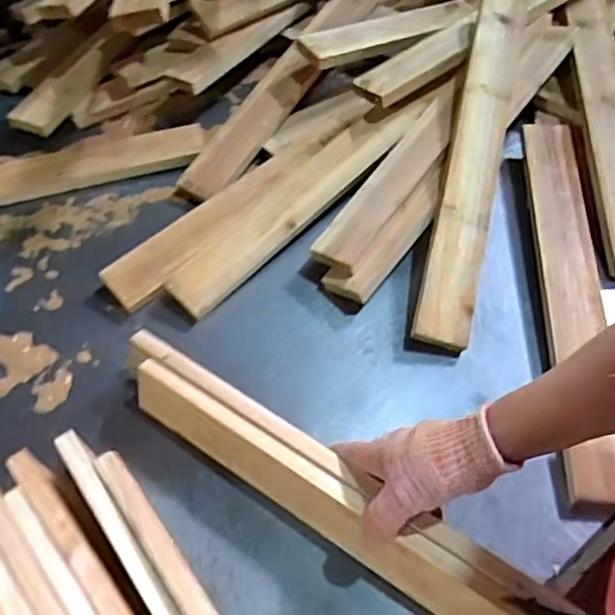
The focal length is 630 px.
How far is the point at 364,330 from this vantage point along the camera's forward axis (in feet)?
2.407

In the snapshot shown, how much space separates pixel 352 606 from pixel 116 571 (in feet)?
0.674

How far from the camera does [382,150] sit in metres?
0.837

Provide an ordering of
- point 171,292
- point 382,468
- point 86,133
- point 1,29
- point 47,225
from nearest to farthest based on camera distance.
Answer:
point 382,468
point 171,292
point 47,225
point 86,133
point 1,29

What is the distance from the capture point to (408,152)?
0.834 metres

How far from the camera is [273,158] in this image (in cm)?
86.6

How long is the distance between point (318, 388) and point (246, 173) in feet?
1.158

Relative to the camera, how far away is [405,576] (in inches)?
21.00

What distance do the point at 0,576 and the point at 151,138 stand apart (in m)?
0.614

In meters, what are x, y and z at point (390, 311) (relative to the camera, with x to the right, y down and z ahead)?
(0.098, 0.005, 0.748)

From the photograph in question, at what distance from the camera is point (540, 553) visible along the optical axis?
57.8 centimetres

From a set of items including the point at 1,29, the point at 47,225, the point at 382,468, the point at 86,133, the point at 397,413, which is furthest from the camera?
the point at 1,29

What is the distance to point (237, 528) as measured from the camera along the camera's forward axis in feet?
1.969

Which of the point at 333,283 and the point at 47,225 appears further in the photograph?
the point at 47,225

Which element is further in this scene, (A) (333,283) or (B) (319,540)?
(A) (333,283)

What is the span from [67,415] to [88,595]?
216 millimetres

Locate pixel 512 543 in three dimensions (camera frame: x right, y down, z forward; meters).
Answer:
(0.190, 0.218, 0.585)

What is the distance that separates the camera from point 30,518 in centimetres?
54.6

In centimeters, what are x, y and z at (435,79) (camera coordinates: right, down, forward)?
(17.5, -31.1, 86.7)

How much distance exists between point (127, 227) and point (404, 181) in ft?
1.211

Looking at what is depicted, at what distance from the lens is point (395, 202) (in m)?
0.772

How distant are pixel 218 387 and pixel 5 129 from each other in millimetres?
593

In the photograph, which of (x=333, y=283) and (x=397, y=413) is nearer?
(x=397, y=413)
